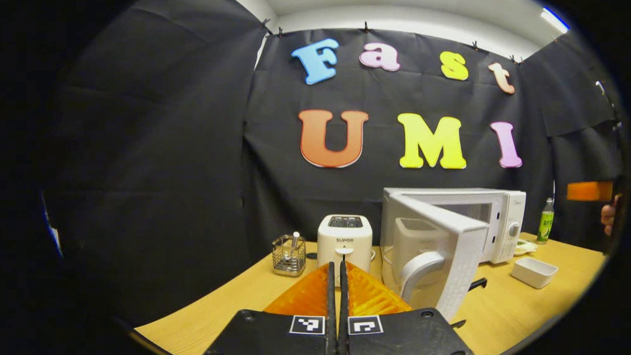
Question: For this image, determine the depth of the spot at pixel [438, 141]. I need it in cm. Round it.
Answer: About 75 cm

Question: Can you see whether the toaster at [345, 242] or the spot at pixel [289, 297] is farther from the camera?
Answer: The toaster at [345, 242]

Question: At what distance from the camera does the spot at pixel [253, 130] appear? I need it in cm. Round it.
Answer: About 81 cm

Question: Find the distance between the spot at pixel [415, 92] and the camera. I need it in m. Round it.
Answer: About 0.79 m

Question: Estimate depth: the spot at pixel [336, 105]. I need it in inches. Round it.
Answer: About 33 in

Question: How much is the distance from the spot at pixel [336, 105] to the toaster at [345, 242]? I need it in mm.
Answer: About 691 mm

